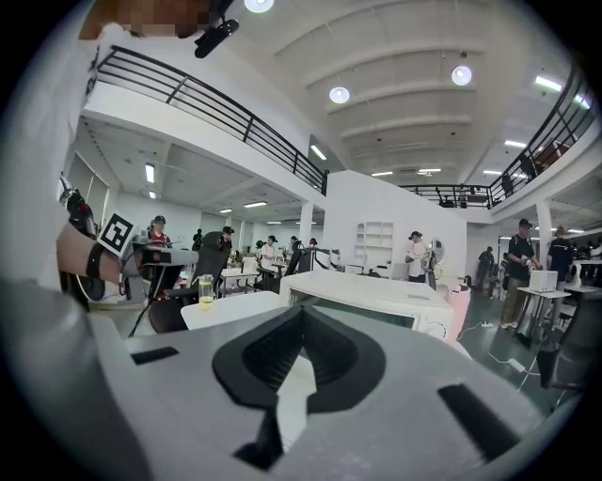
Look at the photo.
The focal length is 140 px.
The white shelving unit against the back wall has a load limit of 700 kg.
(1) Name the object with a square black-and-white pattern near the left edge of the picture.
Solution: It is a black-and-white printed marker tag, strapped near a person's arm.
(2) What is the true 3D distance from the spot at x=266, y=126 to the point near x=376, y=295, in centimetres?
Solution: 361 cm
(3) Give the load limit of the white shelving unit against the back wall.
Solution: 700 kg
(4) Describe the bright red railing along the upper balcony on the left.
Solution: The railing along the upper balcony on the left is black, not red.
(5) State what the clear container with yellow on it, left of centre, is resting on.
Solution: A white tabletop
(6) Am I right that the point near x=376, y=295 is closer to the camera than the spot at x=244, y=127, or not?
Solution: Yes
